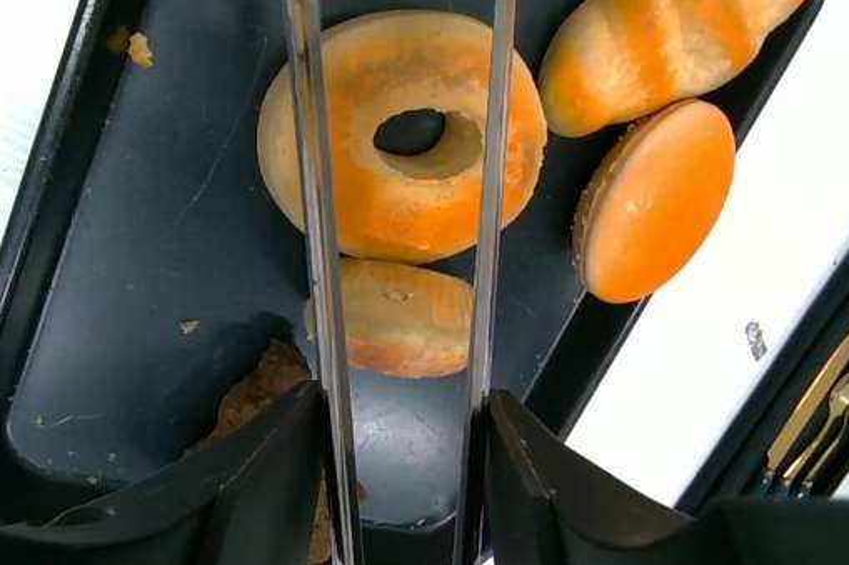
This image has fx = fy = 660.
Figure out the length of the orange round bun at (654, 197).
Answer: approximately 8.2 cm
Of the small pale bun at (406, 314) and the orange round bun at (654, 197), which lies nearer to the camera?
Answer: the small pale bun
Can you measure the orange round bun at (654, 197) to the dark tray at (147, 227)?
Answer: approximately 18.2 cm
